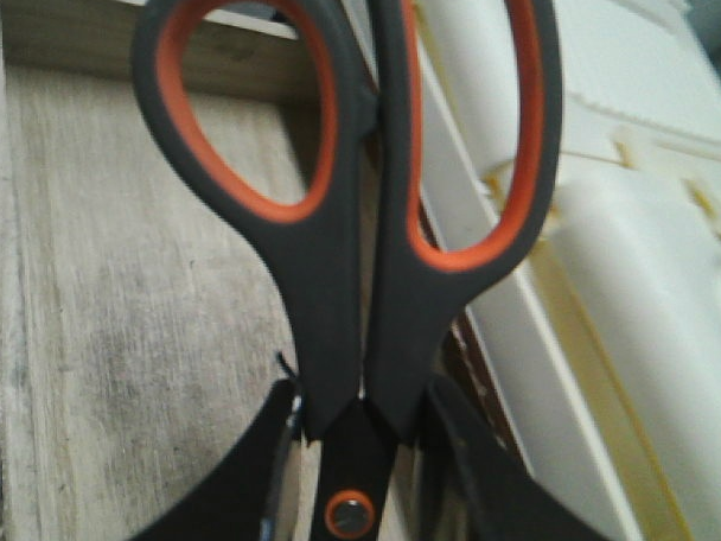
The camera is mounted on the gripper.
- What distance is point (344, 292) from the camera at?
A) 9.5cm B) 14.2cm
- A
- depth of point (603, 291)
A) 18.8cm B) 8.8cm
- A
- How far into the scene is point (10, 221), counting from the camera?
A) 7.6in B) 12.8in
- A
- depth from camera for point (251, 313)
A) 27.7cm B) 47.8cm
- A
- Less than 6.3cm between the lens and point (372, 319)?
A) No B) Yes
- A
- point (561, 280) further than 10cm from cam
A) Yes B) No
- A
